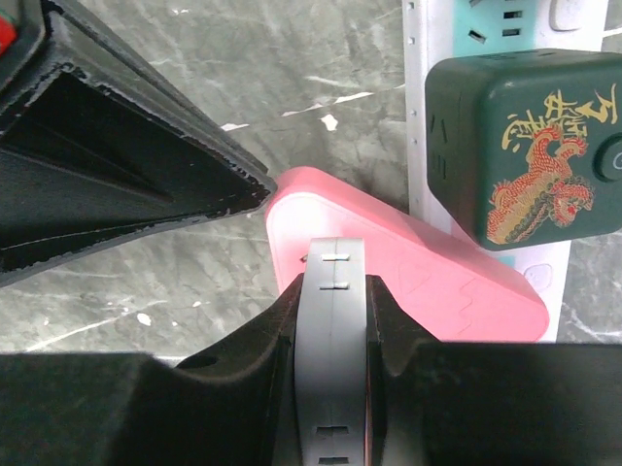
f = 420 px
Tell me how far it is between the dark green cube near <541, 146> and the white strip near <416, 146>. Tell me briefly.
=> The distance is about 7 cm.
Find out if the dark green cube near <541, 146> is farther than 5.1 cm from the camera
=> yes
Estimate how far from the lens the white strip near <416, 146> is. Tell me briefly.
=> Looks like 19 cm.
How far from the spot at pixel <444, 333> is the spot at pixel <415, 71>? Tell me briefly.
=> Looks like 11 cm.
How far into the scene is the spot at pixel <195, 198>, counting from the camera? Tell me briefly.
=> 14 cm from the camera.
